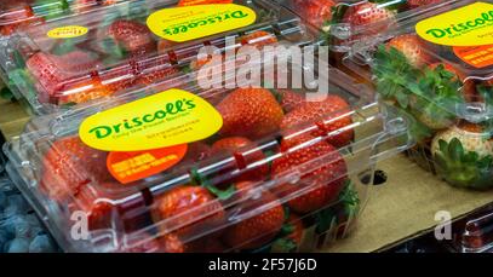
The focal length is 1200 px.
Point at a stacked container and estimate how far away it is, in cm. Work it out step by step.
Position in the image: (208, 165)
Edges: (16, 183), (408, 143)
Span in pixels = sqrt((408 - 16)^2 + (183 - 143)^2) = 394 px
Physical span ≈ 18.4 cm
Depth = focal length * physical span / span in pixels = 1200 * 18.4 / 394 = 56.0 cm
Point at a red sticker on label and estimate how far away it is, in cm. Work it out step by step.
Position in the image: (143, 162)
Edges: (108, 169), (185, 153)
Span in pixels = sqrt((185 - 108)^2 + (169 - 153)^2) = 79 px
Physical span ≈ 3.6 cm
Depth = focal length * physical span / span in pixels = 1200 * 3.6 / 79 = 54.7 cm
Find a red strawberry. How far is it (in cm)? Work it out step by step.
Position in the image: (313, 175)
Edges: (284, 153), (337, 196)
Span in pixels = sqrt((337 - 284)^2 + (196 - 153)^2) = 68 px
Physical span ≈ 3.2 cm
Depth = focal length * physical span / span in pixels = 1200 * 3.2 / 68 = 56.5 cm
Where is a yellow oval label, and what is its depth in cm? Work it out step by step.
Position in the image: (152, 123)
Edges: (79, 134), (219, 114)
Span in pixels = sqrt((219 - 79)^2 + (134 - 114)^2) = 141 px
Physical span ≈ 6.8 cm
Depth = focal length * physical span / span in pixels = 1200 * 6.8 / 141 = 57.9 cm
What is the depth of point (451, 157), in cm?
60.4
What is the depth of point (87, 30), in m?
0.69
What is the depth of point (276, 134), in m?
0.57
